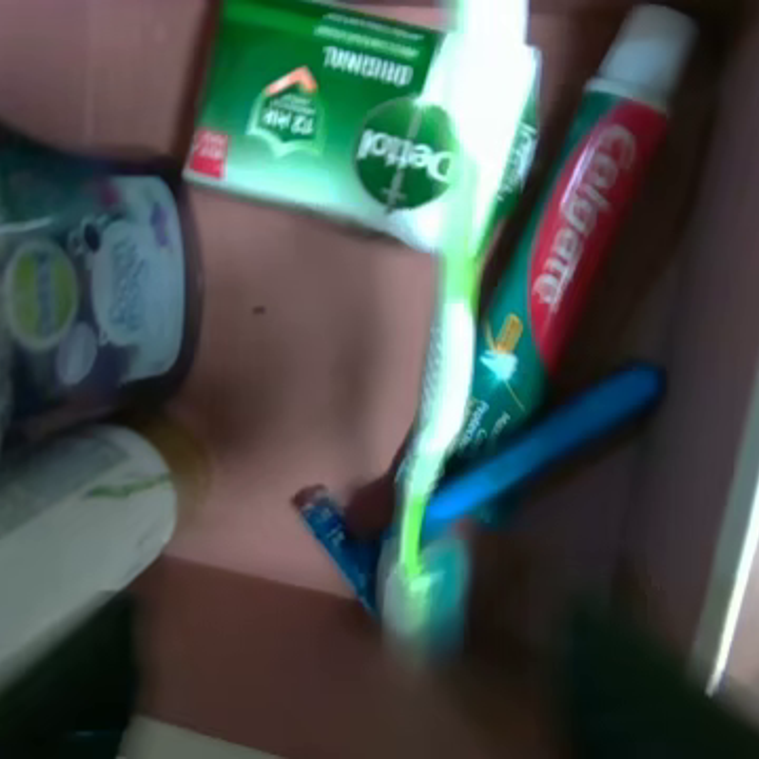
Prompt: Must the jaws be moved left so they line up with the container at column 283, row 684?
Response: Yes.

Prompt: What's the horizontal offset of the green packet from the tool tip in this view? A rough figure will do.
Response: 2 millimetres left.

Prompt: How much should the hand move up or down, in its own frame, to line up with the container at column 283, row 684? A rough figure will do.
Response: 85 millimetres down.

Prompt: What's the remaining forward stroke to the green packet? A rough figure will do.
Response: Roughly 122 millimetres.

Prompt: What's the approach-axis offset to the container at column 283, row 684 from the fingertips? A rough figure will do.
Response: Roughly 62 millimetres.

